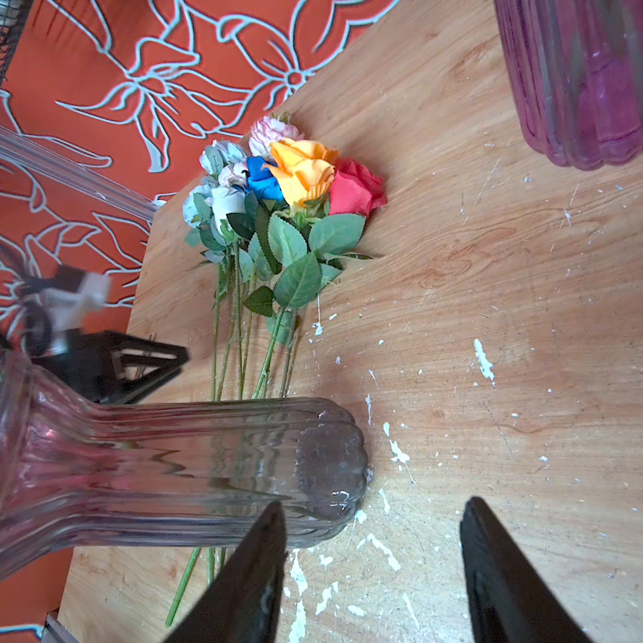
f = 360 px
**Suppose the small red rose at (358, 193) and the vase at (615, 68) swapped positions. From the camera's view, which side of the small red rose at (358, 193) would the vase sit on, left or right?**
Left

**Which way should I push the vase to get it farther from the small red rose at (358, 193): right or left, from the camera's view?**
Right

**If the small red rose at (358, 193) were picked up and set down right beside the vase, would it have moved mostly away from the camera or toward the camera?**
Toward the camera

**Using a camera frame where z increases straight out from the lens, is the z value of the small red rose at (358, 193) larger than that of the vase?**
Yes

